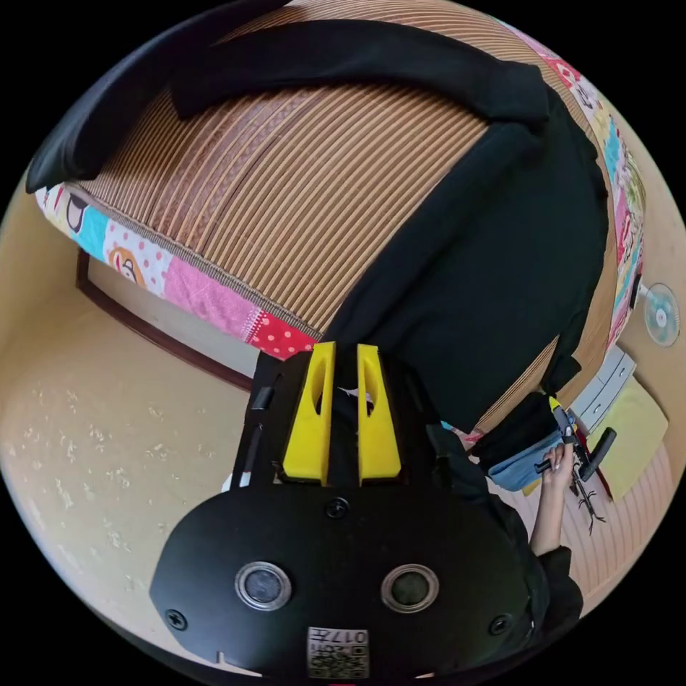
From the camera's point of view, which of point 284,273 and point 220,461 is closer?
point 284,273

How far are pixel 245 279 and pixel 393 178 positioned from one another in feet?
0.567

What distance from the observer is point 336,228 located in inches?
6.81

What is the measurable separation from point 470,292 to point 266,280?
9.58 inches

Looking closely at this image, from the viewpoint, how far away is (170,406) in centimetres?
65.7

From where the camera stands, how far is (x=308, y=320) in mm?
219

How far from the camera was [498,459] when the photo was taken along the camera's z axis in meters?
0.429

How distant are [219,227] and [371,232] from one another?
14.5 centimetres

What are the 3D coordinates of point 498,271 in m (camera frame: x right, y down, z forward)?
(0.205, -0.097, 0.212)

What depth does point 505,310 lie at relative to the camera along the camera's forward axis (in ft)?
0.781

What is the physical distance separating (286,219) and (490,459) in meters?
0.734

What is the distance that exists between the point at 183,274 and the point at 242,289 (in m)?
0.072

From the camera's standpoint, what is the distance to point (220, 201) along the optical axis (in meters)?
0.140

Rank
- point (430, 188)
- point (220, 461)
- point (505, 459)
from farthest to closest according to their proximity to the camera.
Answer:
point (220, 461) → point (505, 459) → point (430, 188)

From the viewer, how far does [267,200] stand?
0.149m

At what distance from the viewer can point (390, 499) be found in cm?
4.7

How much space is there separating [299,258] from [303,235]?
0.91 inches

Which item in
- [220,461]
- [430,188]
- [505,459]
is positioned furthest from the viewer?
[220,461]

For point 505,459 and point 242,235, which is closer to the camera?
point 242,235

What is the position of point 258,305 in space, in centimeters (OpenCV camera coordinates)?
(-8.8, -3.9, 20.0)

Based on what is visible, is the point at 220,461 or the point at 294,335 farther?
the point at 220,461

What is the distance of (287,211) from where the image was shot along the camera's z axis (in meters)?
0.157

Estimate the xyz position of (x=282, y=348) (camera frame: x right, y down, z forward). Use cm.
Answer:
(-7.2, 0.6, 23.7)
